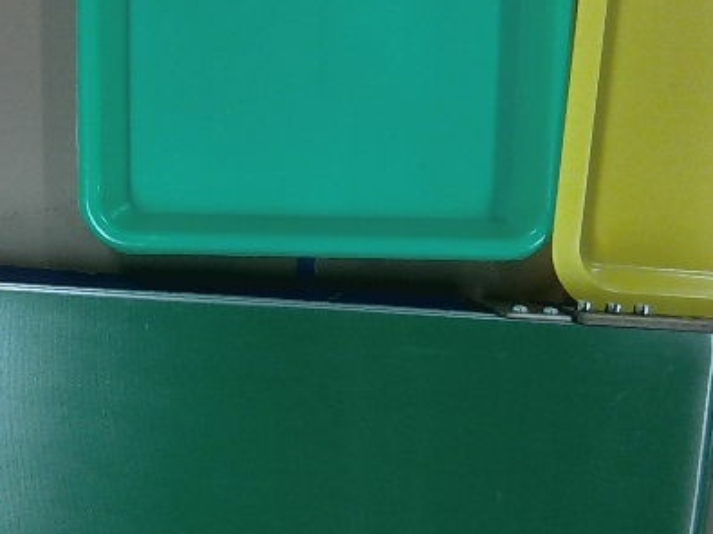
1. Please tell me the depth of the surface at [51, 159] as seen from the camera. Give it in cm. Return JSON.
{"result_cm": 44.9}
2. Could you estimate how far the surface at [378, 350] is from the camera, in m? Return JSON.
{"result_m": 0.403}
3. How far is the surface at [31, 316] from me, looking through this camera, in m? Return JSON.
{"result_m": 0.387}
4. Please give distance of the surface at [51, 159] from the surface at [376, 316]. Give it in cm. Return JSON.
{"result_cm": 20.0}
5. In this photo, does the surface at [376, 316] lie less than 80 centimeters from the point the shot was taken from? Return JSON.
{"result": true}
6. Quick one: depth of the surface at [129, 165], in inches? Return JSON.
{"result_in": 17.7}
